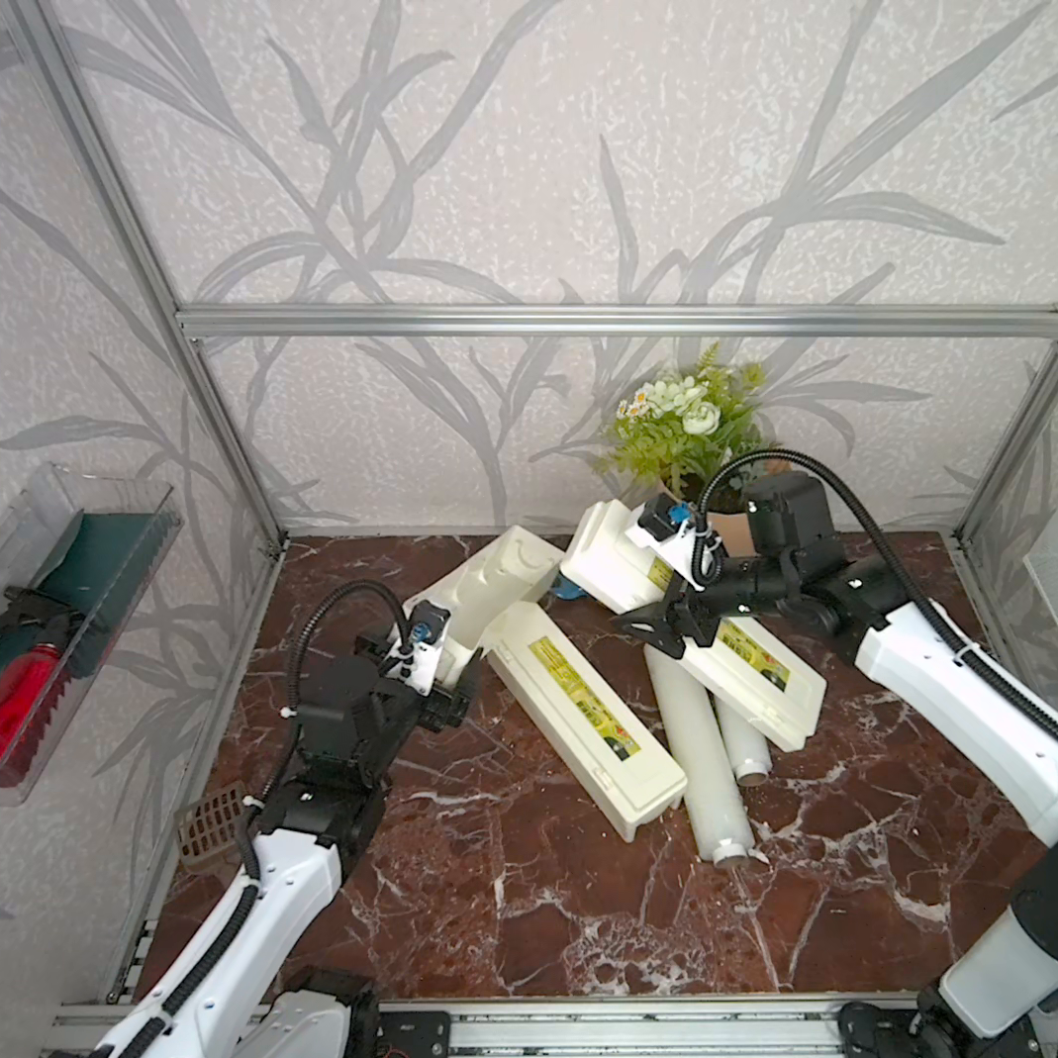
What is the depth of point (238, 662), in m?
1.121
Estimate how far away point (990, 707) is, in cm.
49.8
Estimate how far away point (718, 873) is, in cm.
87.0
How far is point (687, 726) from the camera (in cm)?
94.0
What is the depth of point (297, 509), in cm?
123.2
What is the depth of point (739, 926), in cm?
83.4
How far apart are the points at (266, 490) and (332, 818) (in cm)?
77.7
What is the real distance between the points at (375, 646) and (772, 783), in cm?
54.0
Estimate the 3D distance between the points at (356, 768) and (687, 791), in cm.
42.4
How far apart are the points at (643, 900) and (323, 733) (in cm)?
45.8
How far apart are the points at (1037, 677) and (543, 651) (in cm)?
74.5
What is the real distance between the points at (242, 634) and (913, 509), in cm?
112.8
